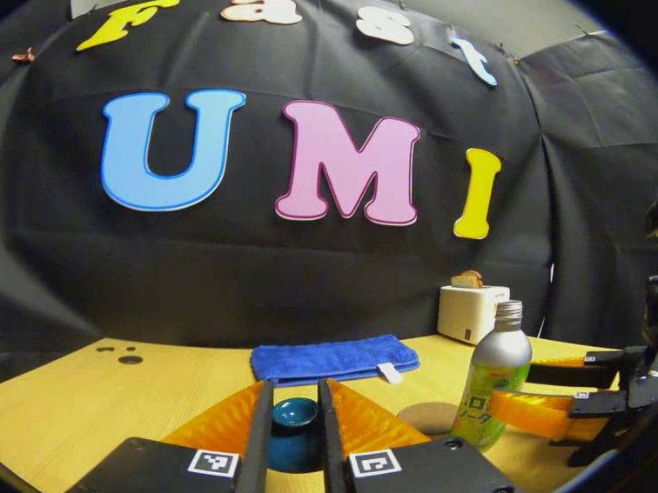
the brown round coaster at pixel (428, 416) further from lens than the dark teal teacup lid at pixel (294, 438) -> Yes.
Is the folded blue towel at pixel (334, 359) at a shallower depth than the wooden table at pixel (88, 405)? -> No.
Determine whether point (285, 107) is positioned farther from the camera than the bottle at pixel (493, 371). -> Yes.
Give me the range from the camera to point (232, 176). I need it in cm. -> Close to 54 cm.
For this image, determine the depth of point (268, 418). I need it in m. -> Looks like 0.10 m.
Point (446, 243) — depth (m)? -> Somewhere near 0.73 m.
